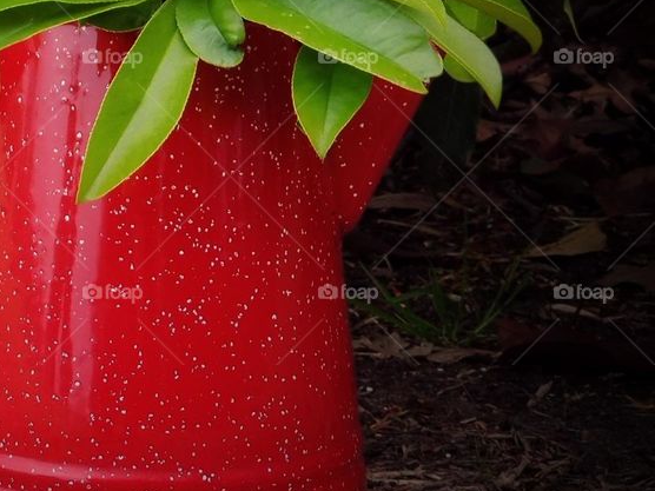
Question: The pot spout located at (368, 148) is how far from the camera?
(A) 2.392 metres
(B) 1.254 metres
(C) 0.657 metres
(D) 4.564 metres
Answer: (C) 0.657 metres

